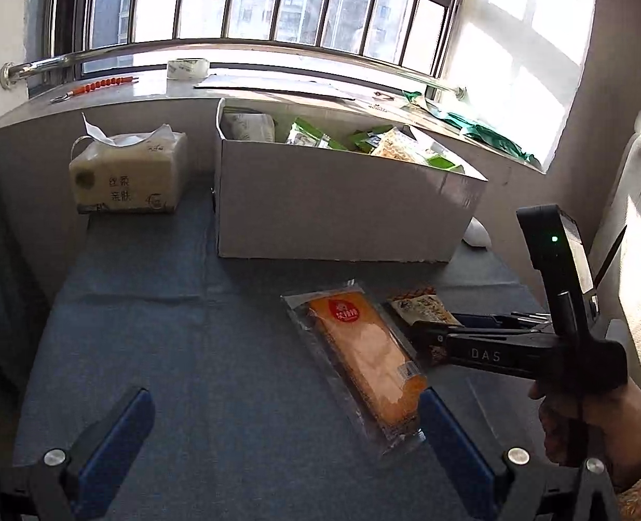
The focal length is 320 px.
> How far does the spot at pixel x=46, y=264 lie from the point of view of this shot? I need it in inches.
17.6 in
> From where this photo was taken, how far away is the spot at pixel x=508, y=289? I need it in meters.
0.376 m
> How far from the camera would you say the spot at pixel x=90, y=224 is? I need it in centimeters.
30.4 cm
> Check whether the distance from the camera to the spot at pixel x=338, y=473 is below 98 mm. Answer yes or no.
No
